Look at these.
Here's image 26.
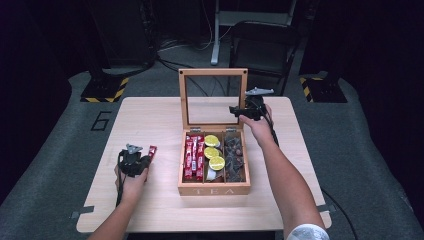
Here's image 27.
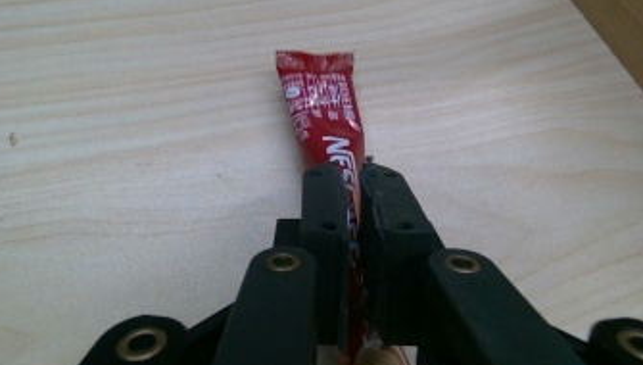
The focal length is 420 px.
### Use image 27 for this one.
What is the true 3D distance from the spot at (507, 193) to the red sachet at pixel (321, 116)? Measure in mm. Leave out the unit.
65

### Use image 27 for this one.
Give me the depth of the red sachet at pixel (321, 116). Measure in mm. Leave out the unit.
117

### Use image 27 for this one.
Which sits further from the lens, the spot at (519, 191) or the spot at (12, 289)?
spot at (519, 191)

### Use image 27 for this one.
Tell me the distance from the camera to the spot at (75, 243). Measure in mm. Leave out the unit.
119

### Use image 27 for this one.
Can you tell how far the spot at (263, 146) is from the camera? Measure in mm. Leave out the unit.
137

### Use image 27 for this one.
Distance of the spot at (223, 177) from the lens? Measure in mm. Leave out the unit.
131

